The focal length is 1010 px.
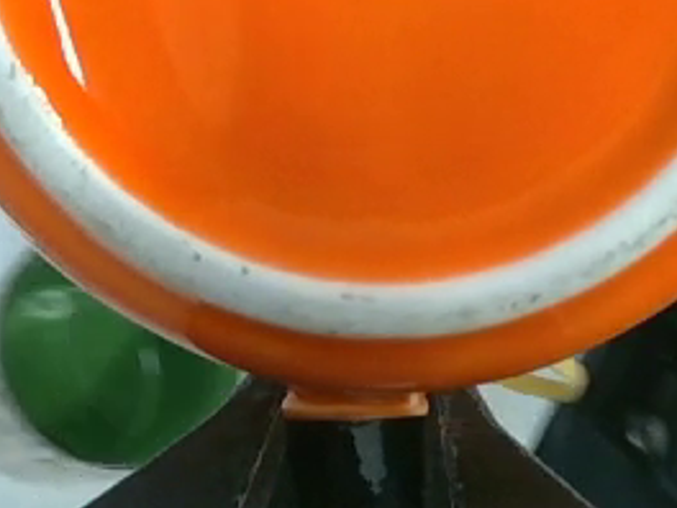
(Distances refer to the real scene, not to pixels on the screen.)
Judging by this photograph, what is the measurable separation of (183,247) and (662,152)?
0.038 meters

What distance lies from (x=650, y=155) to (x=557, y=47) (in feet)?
0.038

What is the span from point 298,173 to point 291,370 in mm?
16

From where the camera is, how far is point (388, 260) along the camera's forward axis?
0.078m

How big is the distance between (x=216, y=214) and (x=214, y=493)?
0.085ft

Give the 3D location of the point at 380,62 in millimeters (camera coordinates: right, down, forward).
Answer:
(4, -15, 82)

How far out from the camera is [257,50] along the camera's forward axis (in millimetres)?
83

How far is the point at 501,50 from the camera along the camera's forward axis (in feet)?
0.264

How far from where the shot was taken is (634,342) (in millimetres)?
683

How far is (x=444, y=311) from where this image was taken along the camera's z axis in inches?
3.06

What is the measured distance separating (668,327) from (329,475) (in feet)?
1.998

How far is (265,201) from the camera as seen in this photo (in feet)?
0.260

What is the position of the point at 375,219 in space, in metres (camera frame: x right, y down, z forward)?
(0.003, -0.003, 0.079)

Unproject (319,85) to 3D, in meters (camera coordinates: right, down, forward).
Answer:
(-0.001, -0.014, 0.082)

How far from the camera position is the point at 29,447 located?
0.481m

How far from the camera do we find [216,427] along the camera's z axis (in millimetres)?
107

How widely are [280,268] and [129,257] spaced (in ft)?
0.038

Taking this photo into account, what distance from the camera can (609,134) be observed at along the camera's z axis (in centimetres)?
7.9
